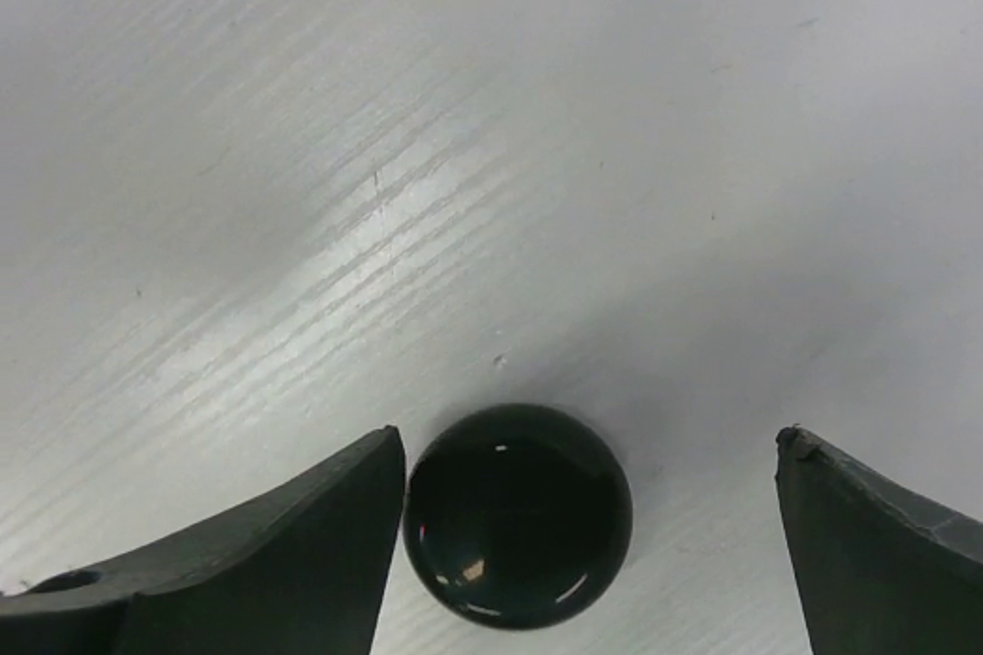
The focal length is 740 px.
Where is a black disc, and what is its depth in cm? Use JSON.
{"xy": [516, 522], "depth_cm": 15.1}
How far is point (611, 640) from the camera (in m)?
0.172
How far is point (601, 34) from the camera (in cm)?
15.7
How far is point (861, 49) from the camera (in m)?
0.159
